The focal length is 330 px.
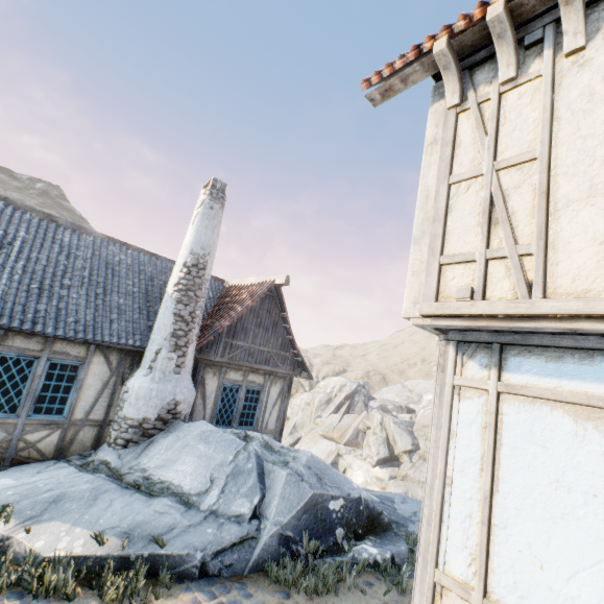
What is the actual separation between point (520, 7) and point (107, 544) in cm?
823

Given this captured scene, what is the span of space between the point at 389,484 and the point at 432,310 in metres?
29.8

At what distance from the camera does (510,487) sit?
289cm

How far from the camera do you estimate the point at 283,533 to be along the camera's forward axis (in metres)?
5.88

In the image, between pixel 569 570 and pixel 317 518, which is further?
pixel 317 518

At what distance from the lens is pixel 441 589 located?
3066 millimetres

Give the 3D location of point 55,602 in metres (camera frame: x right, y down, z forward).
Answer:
(-2.98, 3.65, 4.17)

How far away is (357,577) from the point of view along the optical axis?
582 centimetres

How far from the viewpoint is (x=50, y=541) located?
490cm

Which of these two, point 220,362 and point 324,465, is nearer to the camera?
point 324,465

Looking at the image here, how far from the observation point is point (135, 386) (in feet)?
26.5

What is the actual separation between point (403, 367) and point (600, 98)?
6479 centimetres

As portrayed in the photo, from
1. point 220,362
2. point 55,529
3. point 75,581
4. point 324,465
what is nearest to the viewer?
point 75,581

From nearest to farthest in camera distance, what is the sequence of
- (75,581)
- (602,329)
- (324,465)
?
(602,329)
(75,581)
(324,465)

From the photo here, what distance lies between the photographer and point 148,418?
7853mm

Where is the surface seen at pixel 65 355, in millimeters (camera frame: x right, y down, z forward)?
(-5507, 1235, 7936)

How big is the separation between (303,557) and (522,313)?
5.72 m

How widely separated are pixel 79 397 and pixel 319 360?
61338 millimetres

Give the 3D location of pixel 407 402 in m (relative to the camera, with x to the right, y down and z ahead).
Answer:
(13.13, 12.40, 41.24)

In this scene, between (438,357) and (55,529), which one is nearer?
(438,357)

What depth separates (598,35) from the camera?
2778 mm

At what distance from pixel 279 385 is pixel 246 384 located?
1.41 m

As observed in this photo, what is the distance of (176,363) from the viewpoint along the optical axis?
847 cm
